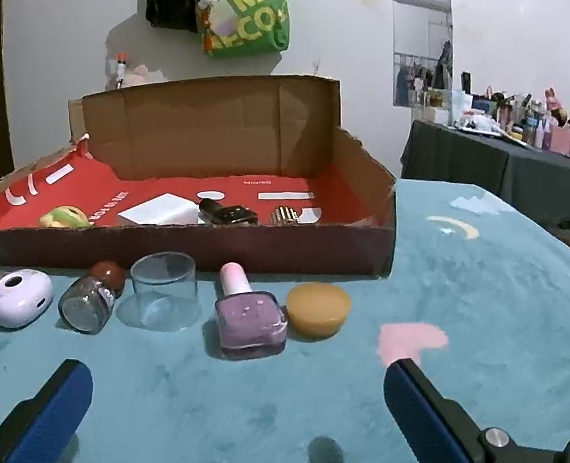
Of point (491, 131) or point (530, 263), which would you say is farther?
point (491, 131)

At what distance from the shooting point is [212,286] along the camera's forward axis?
0.769 feet

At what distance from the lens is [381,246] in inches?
9.36

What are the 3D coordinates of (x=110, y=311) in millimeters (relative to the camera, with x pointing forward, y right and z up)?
(192, -104, -48)

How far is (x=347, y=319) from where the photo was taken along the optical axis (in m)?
0.206

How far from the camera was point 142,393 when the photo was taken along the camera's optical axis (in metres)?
0.144

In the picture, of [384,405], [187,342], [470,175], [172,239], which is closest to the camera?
[384,405]

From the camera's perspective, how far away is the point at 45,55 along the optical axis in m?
1.167

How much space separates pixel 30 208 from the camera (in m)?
0.307

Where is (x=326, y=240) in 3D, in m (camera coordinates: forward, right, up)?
(0.232, 0.028, -0.006)

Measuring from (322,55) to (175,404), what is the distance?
1.423m

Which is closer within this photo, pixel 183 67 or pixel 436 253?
pixel 436 253

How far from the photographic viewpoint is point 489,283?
0.245 m

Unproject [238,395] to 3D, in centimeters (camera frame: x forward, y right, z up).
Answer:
(14.8, -2.0, -7.4)

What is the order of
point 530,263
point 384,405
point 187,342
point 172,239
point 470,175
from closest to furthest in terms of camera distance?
point 384,405 < point 187,342 < point 172,239 < point 530,263 < point 470,175

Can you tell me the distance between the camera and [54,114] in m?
1.278

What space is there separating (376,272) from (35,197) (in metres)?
0.357

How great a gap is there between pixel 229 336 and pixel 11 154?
174.1 cm

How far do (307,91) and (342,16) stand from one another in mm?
1089

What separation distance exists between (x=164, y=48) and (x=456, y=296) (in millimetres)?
1408

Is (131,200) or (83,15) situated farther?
(83,15)

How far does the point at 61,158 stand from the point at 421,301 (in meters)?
0.427

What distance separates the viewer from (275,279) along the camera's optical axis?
0.808 feet
